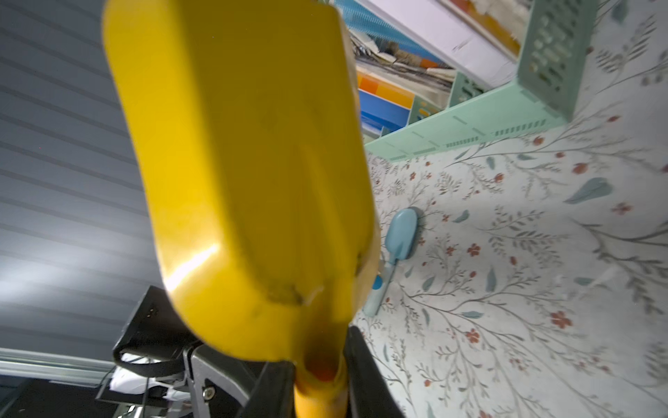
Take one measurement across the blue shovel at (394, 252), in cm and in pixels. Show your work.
True size ≈ 19.9 cm
Edge pixels: (374, 315), (409, 208)
Apparent size = √((409 − 374)² + (315 − 208)²) = 113 px
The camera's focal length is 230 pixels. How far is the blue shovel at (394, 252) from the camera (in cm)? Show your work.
Depth = focal length × true size ÷ apparent size = 230 × 19.9 ÷ 113 = 40.5 cm
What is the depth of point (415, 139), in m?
0.41
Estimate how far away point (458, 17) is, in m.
0.25
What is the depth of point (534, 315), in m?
0.23
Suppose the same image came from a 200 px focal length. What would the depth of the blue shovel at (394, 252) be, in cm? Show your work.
Depth = focal length × true size ÷ apparent size = 200 × 19.9 ÷ 113 = 35.2 cm
